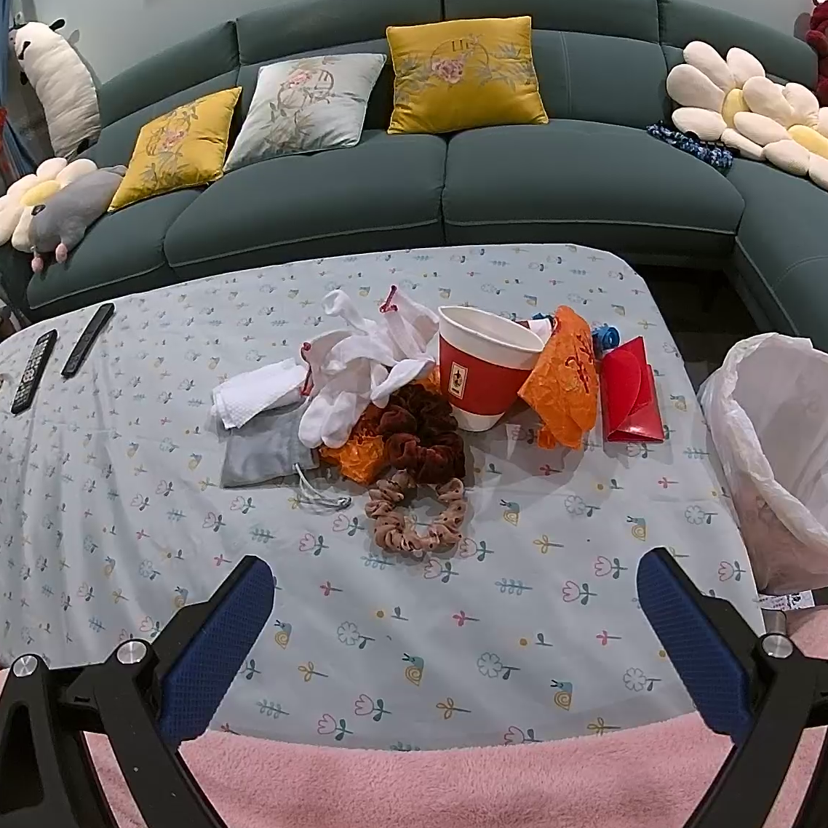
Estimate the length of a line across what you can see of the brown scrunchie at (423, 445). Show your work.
Real size ~ 5.7 cm
Edges: (387, 449), (456, 423)
Apparent size = sqrt((456 - 387)**2 + (449 - 423)**2) = 74 px
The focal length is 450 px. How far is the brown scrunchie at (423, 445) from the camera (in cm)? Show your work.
Depth = focal length * real size / apparent size = 450 * 5.7 / 74 = 34.7 cm
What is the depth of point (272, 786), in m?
0.193
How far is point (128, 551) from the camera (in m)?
0.317
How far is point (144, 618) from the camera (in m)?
0.280
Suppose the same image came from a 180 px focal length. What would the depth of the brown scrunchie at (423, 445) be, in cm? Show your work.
Depth = focal length * real size / apparent size = 180 * 5.7 / 74 = 13.9 cm
